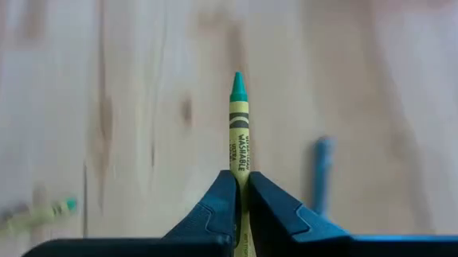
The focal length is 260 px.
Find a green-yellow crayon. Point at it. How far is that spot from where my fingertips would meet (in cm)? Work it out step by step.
Where the fingertips would meet: at (247, 187), depth ≈ 10.9 cm
Green-yellow crayon: at (13, 223), depth ≈ 19.9 cm
Ahead = object depth - fingertip depth = 19.9 - 10.9 = 9.0 cm
Right of the fingertips ≈ -17.2 cm
Down from the fingertips ≈ 4.4 cm
Distance = √(ahead² + right² + down²) = √(9.0² + (-17.2)² + 4.4²) = 19.9 cm
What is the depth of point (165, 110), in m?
0.20
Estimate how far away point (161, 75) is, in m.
0.21
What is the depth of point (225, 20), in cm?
21.2
